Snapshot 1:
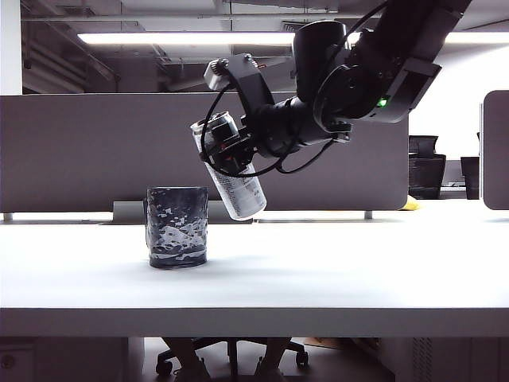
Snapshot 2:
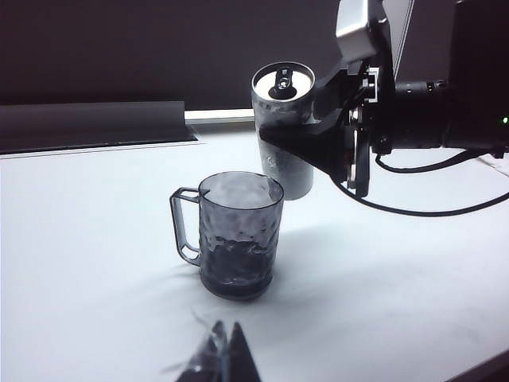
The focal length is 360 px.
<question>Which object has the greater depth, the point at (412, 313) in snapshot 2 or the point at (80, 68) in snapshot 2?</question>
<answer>The point at (80, 68) in snapshot 2.</answer>
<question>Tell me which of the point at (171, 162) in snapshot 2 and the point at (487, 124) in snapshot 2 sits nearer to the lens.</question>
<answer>The point at (487, 124) in snapshot 2.</answer>
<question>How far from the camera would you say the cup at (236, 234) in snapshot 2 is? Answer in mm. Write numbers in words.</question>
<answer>Three hundred millimetres.</answer>
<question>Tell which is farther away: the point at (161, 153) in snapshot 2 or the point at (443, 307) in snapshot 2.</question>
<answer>The point at (161, 153) in snapshot 2.</answer>
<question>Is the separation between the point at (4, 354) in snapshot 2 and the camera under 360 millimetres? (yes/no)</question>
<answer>Yes.</answer>
